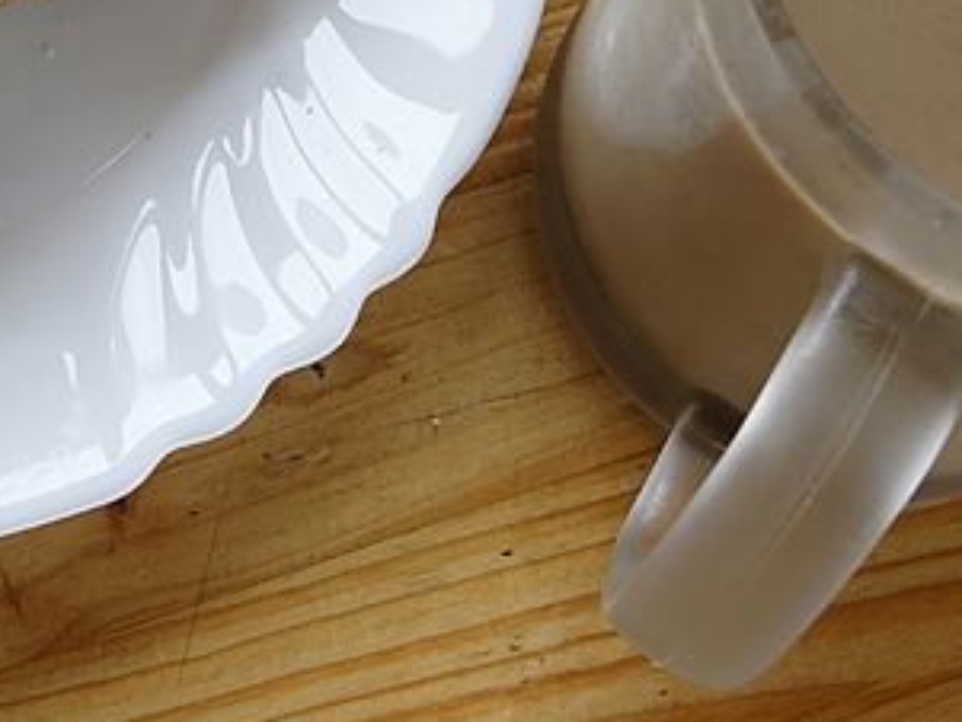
Which one is deeper in the image, the mug handle at (794, 480) or the surface at (471, 496)? surface at (471, 496)
Work out how far the surface at (206, 234) is from the camera's viewpoint. Report lengths in cm. 44.3
Let me know the depth of the glass mug at (845, 231). Report lengths in cm. 38.7
